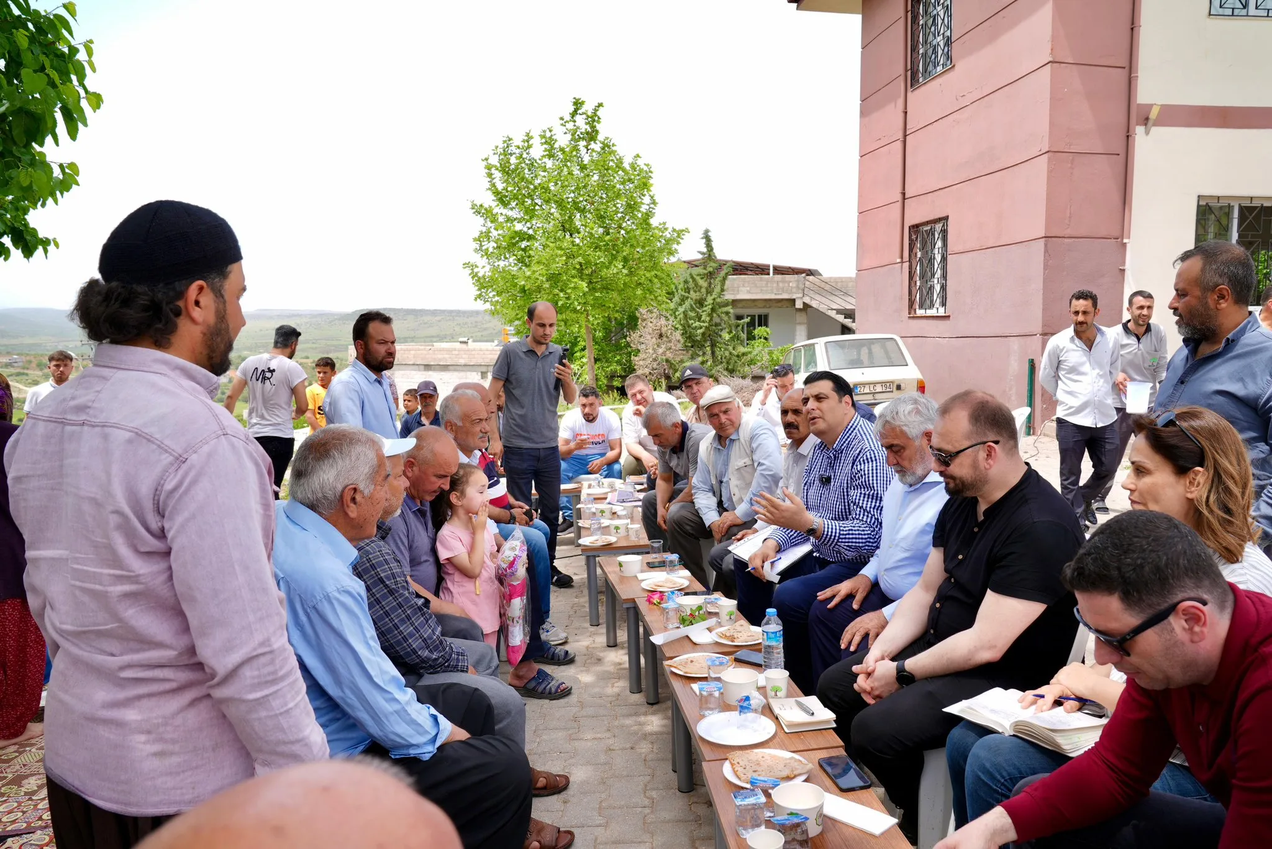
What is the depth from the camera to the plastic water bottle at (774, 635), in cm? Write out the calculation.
Edge pixels: (770, 607), (773, 669)
Real size across the view: about 23.0 cm
Size in the image = sqrt((773 - 770)^2 + (669 - 607)^2) = 62 px
Focal length: about 770 px
Distance from the camera = focal length * real size / size in the image = 770 * 23.0 / 62 = 285.6 cm
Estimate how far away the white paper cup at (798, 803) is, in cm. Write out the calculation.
Edge pixels: (811, 783), (811, 837)
Real size across the view: about 13.8 cm
Size in the image = 837 - 783 = 54 px
Distance from the camera = focal length * real size / size in the image = 770 * 13.8 / 54 = 196.8 cm
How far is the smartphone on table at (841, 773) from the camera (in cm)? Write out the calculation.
Edge pixels: (818, 760), (871, 785)
Real size across the view: about 16.7 cm
Size in the image = sqrt((871 - 818)^2 + (785 - 760)^2) = 59 px
Distance from the camera = focal length * real size / size in the image = 770 * 16.7 / 59 = 217.9 cm
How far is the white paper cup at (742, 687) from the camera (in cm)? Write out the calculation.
Edge pixels: (720, 675), (759, 675)
Real size across the view: about 13.7 cm
Size in the image = 759 - 720 = 39 px
Distance from the camera = focal length * real size / size in the image = 770 * 13.7 / 39 = 270.5 cm
